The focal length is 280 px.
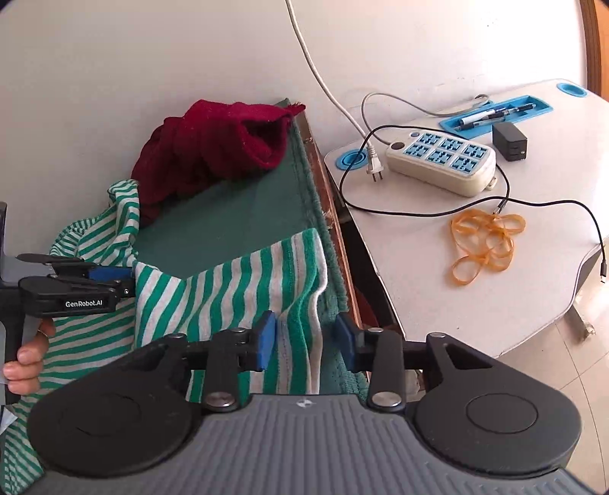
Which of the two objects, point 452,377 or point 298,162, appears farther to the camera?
point 298,162

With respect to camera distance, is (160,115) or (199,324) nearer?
(199,324)

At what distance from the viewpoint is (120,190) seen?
1.091 ft

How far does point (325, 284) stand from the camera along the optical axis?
0.574ft

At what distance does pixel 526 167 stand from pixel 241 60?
521mm

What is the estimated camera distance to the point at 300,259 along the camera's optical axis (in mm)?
194

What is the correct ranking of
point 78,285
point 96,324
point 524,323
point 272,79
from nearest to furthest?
point 78,285 → point 524,323 → point 96,324 → point 272,79

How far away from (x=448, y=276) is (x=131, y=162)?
0.66 metres

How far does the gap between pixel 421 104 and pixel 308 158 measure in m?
0.39

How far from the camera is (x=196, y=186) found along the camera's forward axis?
0.36m

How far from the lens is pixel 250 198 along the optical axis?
11.49 inches

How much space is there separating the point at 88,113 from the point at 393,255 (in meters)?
0.68

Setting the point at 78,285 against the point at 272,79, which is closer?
the point at 78,285

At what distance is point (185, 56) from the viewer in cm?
41.5

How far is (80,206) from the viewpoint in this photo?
0.60 metres

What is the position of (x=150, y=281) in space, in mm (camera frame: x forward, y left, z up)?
(228, 139, -30)

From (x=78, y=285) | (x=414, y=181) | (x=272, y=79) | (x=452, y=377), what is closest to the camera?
(x=452, y=377)

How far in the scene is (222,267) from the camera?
225 millimetres

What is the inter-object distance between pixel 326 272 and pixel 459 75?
0.59 meters

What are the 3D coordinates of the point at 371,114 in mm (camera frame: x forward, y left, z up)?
(529, -138, 275)

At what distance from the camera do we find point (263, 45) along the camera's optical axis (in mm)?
424

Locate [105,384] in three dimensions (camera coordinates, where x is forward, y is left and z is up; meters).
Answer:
(0.052, 0.050, -0.034)

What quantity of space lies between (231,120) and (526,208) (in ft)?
1.21
